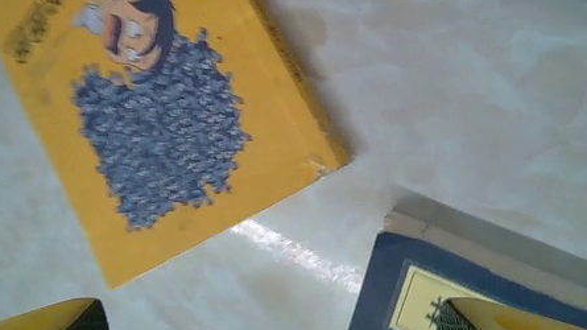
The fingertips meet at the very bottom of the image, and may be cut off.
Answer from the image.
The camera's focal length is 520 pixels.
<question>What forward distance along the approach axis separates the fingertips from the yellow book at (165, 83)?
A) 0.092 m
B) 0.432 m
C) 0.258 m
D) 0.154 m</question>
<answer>D</answer>
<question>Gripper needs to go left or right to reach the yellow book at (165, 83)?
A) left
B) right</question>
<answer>A</answer>
